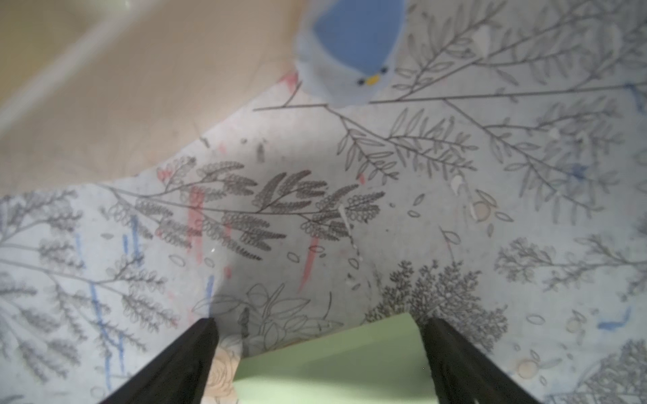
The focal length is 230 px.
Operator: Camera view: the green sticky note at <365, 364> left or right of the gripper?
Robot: I'd say right.
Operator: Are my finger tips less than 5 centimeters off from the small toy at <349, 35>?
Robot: No.
